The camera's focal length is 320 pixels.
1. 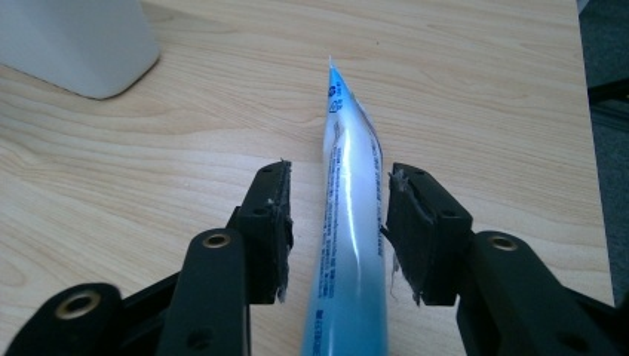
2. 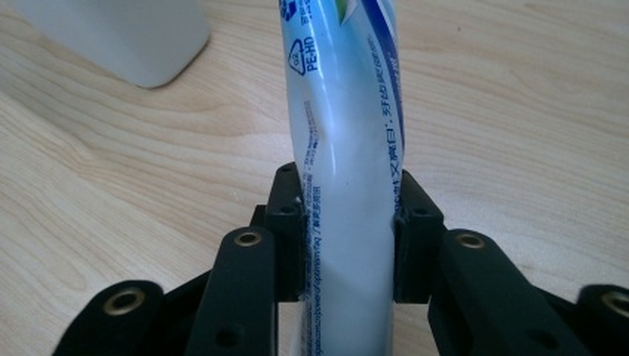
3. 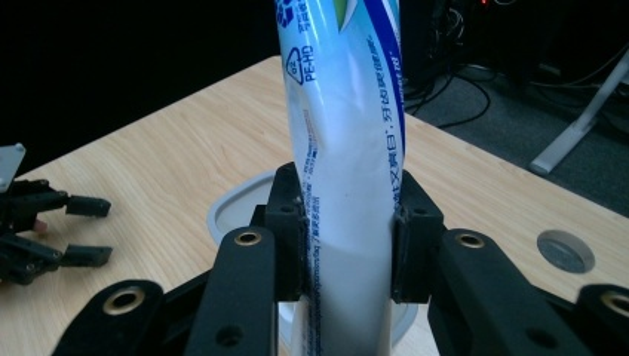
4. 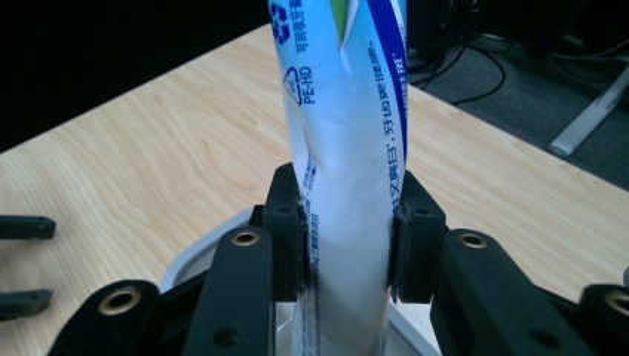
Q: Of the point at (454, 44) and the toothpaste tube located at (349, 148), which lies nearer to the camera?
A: toothpaste tube located at (349, 148)
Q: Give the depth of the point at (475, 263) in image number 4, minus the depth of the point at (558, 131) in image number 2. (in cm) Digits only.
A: -11.9
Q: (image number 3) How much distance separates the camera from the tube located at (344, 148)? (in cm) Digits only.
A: 7.5
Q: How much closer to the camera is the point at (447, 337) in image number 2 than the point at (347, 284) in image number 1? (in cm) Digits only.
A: 4.8
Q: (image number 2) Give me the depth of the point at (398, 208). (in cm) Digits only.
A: 8.2
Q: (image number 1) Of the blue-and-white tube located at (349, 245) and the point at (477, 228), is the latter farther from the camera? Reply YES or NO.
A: YES
